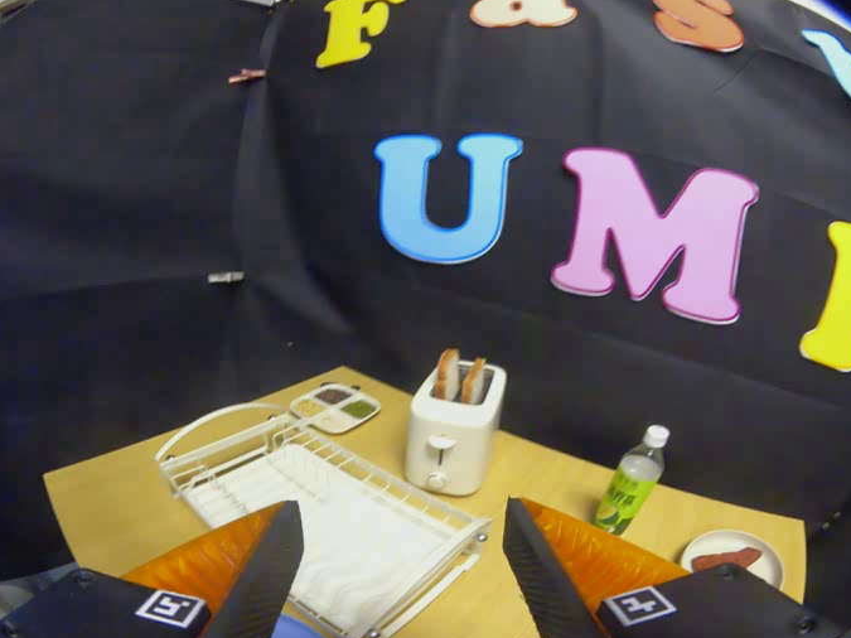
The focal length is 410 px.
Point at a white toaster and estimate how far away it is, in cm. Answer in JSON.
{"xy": [448, 426], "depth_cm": 54.6}
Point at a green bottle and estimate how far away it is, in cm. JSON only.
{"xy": [638, 470], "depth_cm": 44.1}
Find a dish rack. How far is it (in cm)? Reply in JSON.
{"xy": [392, 542], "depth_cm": 48.4}
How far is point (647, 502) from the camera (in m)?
0.565
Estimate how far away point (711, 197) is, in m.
0.505
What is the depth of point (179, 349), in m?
1.002
